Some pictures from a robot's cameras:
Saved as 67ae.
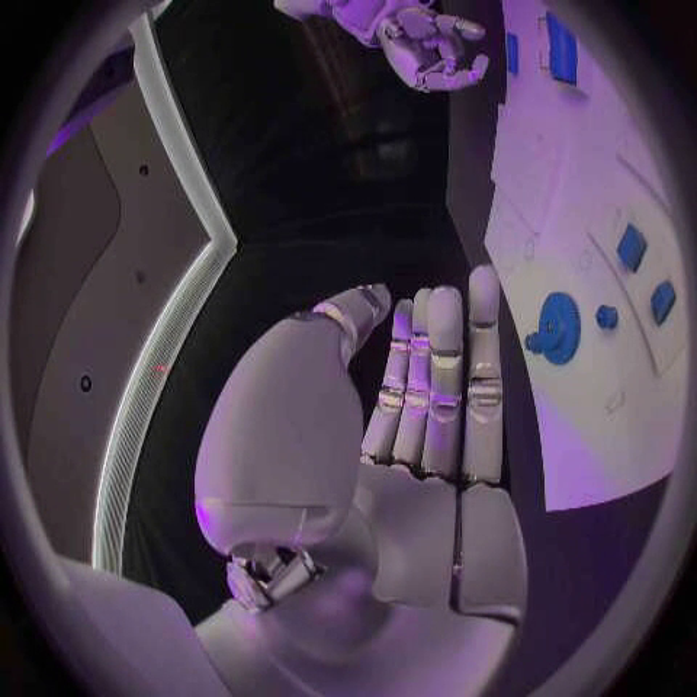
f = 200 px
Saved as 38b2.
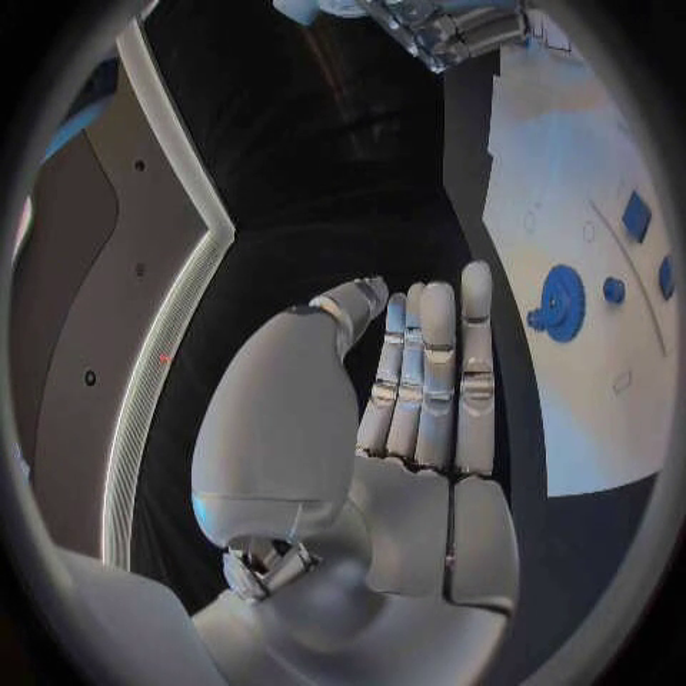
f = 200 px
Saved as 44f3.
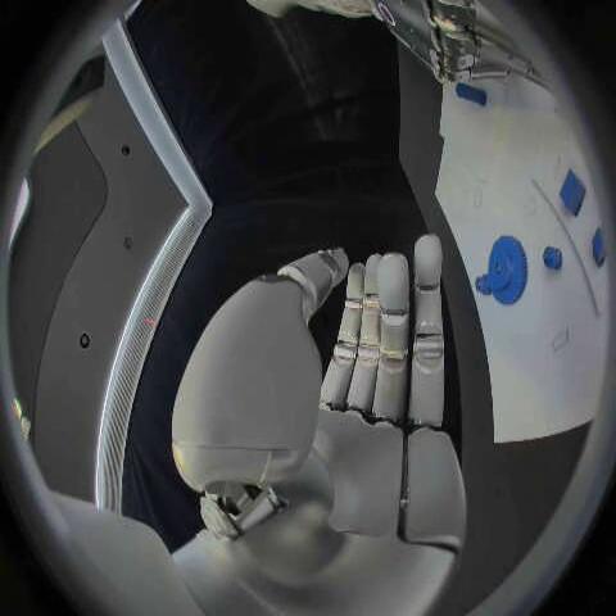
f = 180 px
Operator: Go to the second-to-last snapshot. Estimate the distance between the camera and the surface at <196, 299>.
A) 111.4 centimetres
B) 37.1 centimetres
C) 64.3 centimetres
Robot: A
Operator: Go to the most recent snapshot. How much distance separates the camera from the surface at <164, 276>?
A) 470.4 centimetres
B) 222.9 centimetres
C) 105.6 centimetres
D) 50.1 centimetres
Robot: C
